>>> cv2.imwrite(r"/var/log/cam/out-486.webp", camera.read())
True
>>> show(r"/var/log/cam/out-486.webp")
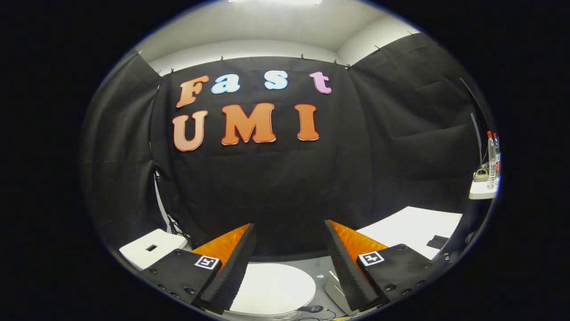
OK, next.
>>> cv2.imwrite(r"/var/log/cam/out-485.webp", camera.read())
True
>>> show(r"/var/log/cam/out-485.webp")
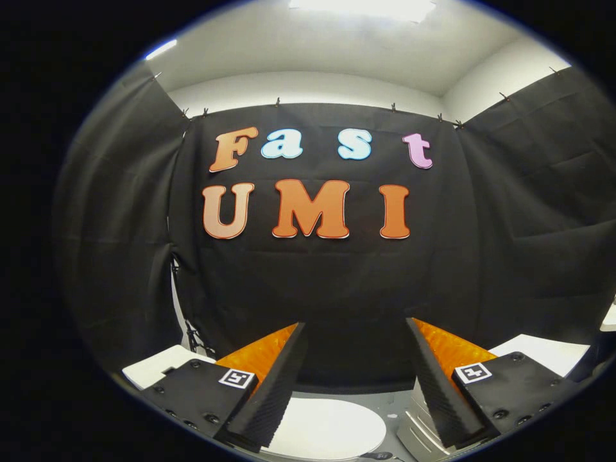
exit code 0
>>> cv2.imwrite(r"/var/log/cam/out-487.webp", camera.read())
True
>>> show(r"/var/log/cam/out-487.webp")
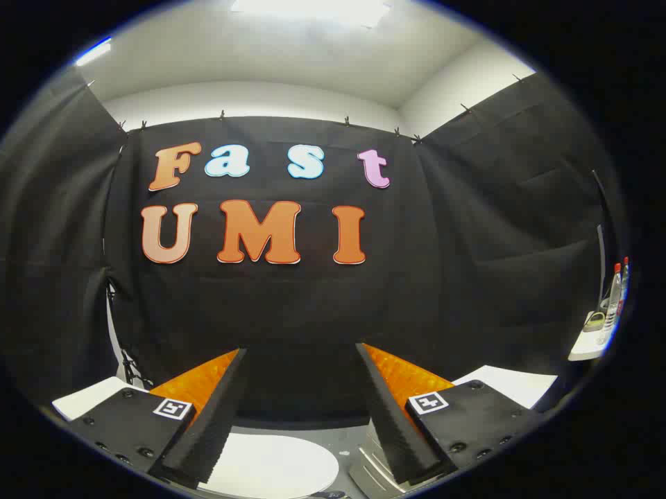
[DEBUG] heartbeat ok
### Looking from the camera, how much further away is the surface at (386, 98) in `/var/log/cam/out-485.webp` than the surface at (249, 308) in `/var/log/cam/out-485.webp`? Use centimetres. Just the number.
98.2

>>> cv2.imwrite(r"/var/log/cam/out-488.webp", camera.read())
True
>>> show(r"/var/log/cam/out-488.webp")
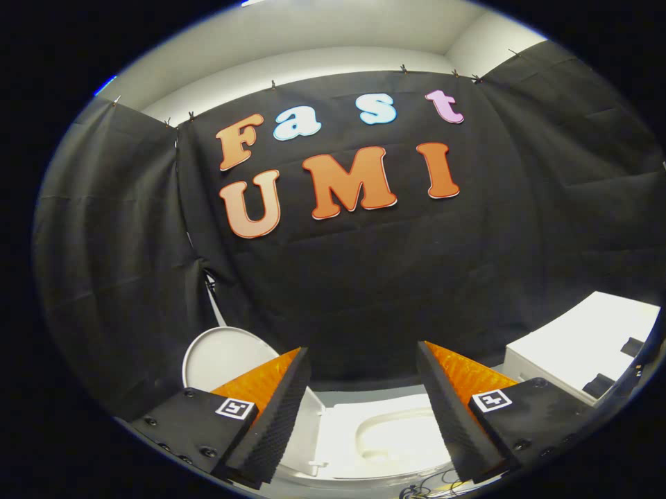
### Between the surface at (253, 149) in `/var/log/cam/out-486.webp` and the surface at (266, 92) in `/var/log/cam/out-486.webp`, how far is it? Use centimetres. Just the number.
53.5

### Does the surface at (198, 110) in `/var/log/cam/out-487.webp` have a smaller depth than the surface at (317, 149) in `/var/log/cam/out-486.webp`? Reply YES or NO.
NO.

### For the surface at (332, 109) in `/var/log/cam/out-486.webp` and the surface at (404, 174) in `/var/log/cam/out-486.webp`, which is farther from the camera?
surface at (332, 109) in `/var/log/cam/out-486.webp`

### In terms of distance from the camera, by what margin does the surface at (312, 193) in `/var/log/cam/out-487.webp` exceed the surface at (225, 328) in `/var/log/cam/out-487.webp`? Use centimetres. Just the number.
19.3

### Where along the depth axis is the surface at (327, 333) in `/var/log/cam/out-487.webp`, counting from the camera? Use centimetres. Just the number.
104.1

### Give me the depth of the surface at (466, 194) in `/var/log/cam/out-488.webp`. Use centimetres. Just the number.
94.5

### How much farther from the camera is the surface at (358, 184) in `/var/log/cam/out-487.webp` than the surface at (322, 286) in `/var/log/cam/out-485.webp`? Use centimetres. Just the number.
20.4

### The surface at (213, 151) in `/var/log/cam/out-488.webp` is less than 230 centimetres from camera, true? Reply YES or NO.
YES.

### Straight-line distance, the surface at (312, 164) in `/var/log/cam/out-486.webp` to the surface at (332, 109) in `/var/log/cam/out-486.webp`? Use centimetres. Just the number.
57.5

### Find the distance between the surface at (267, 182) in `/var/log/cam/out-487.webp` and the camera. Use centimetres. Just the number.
107.2

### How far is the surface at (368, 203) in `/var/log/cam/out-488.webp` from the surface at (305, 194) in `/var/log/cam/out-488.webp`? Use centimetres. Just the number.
29.6

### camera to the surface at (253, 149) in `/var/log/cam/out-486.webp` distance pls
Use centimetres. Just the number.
100.6

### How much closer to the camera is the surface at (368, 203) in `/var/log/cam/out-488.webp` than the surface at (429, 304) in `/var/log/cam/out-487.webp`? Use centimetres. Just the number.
17.2

